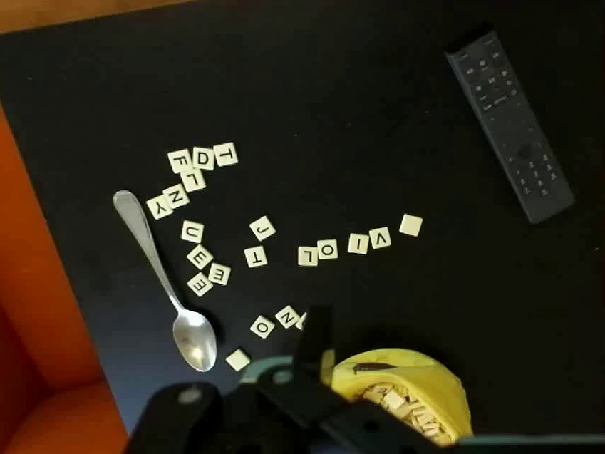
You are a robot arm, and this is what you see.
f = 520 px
> Is there more horizontal room between the dark remote and the right edge of the photo than between it and the left edge?
no
> Would the centre of the photo get closer to the dark remote if the dark remote were nudged slightly leftward?
yes
